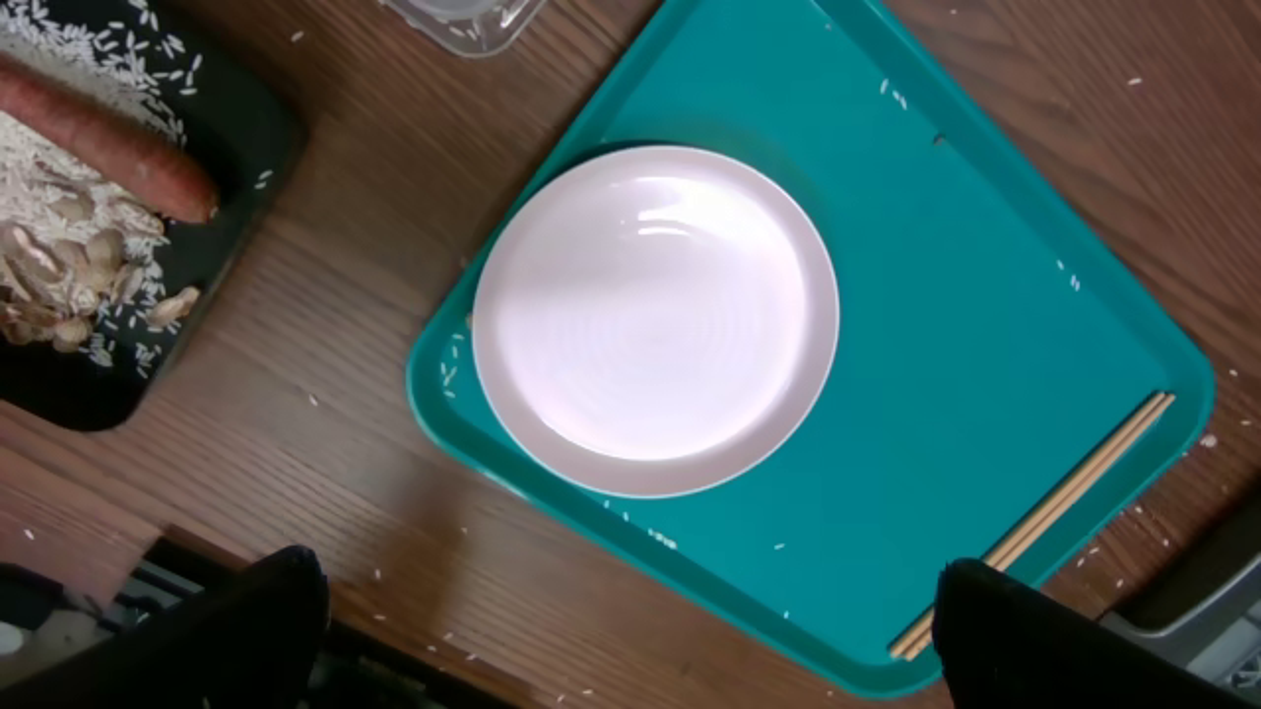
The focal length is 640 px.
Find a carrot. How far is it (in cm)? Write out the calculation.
Pixel: (121, 148)
Opposite edges: (87, 164), (119, 114)
Apparent size = √((119 − 87)² + (164 − 114)²) = 59 px
Physical size ≈ 2.4 cm
Depth = focal length × physical size ÷ apparent size = 640 × 2.4 ÷ 59 = 26.0 cm
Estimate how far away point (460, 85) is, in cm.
29.4
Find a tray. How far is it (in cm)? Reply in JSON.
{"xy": [1013, 343], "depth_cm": 37.3}
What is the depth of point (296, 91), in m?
0.286
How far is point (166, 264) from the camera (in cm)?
29.7
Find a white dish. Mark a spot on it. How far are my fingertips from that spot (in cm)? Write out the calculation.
Where the fingertips would meet: pixel (627, 583), depth ≈ 9.5 cm
White dish: pixel (659, 304), depth ≈ 33.6 cm
Ahead = object depth − fingertip depth = 33.6 − 9.5 = 24.1 cm
Right of the fingertips ≈ 1.4 cm
Down from the fingertips ≈ -6.1 cm
Distance = √(ahead² + right² + down²) = √(24.1² + 1.4² + (-6.1)²) = 24.9 cm
